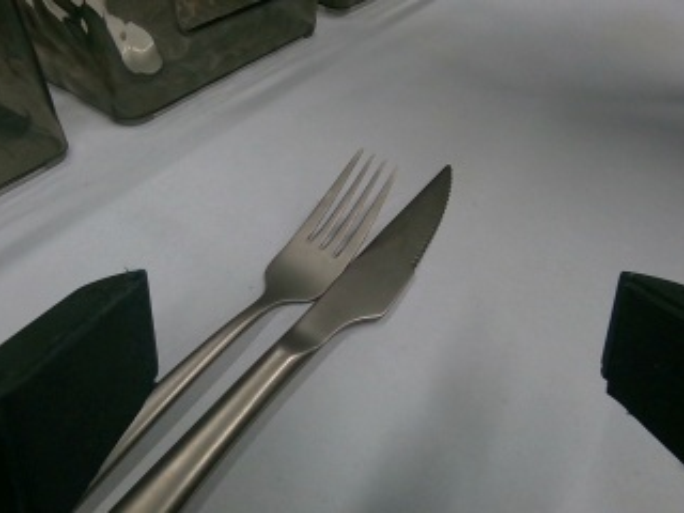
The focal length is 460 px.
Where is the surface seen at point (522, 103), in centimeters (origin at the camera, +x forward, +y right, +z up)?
(27.0, 10.5, 8.9)

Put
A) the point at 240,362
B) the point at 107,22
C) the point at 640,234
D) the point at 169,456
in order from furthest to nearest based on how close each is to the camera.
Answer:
the point at 640,234
the point at 107,22
the point at 240,362
the point at 169,456

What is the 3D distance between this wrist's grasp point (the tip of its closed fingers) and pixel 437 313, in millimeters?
56

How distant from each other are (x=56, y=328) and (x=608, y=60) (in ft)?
1.237

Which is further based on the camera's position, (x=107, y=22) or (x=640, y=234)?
(x=640, y=234)

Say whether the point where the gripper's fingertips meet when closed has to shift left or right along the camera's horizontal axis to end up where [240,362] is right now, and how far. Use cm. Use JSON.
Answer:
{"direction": "left", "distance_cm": 4.0}

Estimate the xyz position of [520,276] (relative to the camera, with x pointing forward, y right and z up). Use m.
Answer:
(0.178, 0.068, -0.008)

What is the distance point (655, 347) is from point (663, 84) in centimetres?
32.2

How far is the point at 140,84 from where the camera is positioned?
0.647 ft

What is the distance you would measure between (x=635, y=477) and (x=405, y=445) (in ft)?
0.222

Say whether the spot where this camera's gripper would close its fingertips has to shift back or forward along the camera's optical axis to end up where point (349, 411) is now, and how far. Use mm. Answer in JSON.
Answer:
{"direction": "forward", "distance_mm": 21}

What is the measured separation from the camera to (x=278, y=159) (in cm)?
20.5

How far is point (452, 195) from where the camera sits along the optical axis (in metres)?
0.205

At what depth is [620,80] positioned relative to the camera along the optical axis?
1.017 feet

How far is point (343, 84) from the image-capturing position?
255mm

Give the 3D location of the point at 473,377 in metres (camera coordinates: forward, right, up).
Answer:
(0.147, 0.041, -0.038)

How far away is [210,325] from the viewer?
14.6 cm

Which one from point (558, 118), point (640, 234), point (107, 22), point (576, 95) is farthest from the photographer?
point (576, 95)

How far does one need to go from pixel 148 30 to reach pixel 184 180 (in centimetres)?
6.4

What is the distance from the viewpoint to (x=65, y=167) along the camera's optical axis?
18.3 cm

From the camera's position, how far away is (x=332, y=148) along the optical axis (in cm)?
21.6

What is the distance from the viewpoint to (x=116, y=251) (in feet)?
0.526

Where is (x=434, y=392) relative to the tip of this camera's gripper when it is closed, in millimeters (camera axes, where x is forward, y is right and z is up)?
(29, 19, -35)

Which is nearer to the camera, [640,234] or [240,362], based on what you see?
[240,362]

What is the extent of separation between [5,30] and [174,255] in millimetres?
89

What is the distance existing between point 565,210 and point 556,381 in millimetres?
91

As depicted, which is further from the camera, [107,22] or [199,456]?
[107,22]
